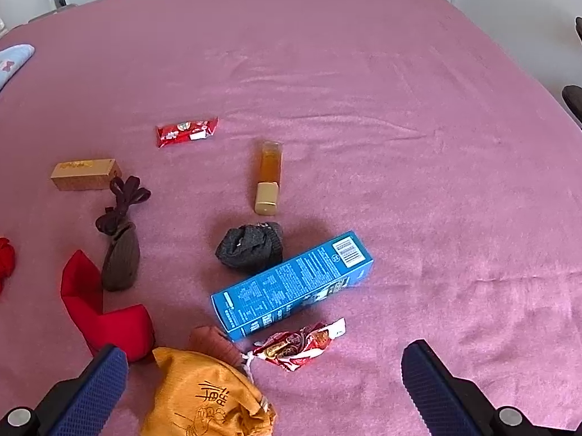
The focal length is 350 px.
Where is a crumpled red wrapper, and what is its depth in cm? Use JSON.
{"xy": [299, 343], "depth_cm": 33.1}
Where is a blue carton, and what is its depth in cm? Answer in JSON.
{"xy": [293, 286], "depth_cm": 35.1}
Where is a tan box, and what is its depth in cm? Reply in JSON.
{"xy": [85, 174], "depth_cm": 49.0}
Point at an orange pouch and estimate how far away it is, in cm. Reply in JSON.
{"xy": [206, 407], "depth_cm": 29.7}
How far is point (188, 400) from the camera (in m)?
0.28
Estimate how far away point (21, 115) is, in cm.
66.8
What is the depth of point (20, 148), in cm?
59.5
